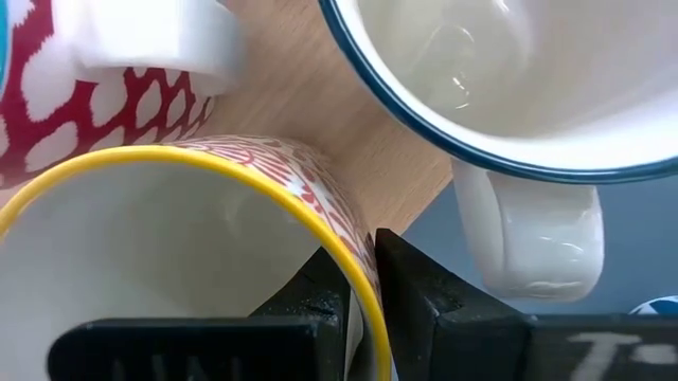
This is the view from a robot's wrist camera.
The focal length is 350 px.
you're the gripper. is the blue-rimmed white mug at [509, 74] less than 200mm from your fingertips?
Yep

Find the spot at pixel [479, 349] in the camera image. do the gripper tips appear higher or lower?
Higher

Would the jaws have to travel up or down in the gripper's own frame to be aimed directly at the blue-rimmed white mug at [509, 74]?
Up

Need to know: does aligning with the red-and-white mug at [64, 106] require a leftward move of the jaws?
Yep

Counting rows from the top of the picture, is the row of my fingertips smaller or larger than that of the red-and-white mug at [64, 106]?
Larger

